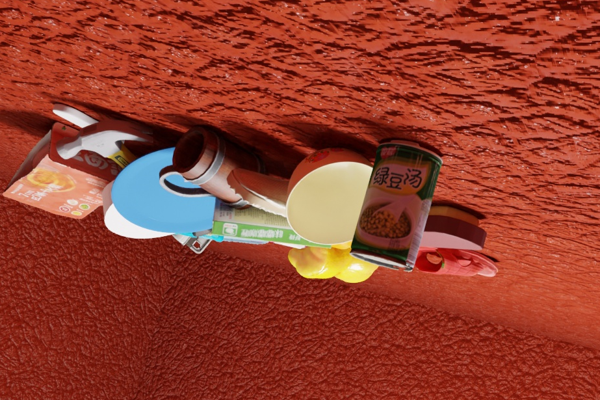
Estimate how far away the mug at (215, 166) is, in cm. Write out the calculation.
Opposite edges: (161, 170), (249, 205)
True span: about 12.8 cm
Apparent span = sqrt((249 - 161)^2 + (205 - 170)^2) = 95 px
Focal length: about 600 px
Depth = focal length * true span / apparent span = 600 * 12.8 / 95 = 80.8 cm
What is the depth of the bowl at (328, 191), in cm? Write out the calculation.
Opposite edges: (330, 148), (330, 245)
True span: about 11.2 cm
Apparent span = 245 - 148 = 97 px
Depth = focal length * true span / apparent span = 600 * 11.2 / 97 = 69.3 cm
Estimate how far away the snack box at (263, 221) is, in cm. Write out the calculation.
Opposite edges: (213, 222), (330, 246)
True span: about 17.5 cm
Apparent span = sqrt((330 - 213)^2 + (246 - 222)^2) = 119 px
Depth = focal length * true span / apparent span = 600 * 17.5 / 119 = 88.2 cm
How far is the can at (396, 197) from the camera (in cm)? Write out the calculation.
Opposite edges: (412, 142), (379, 266)
True span: about 13.1 cm
Apparent span = sqrt((412 - 379)^2 + (266 - 142)^2) = 128 px
Depth = focal length * true span / apparent span = 600 * 13.1 / 128 = 61.4 cm
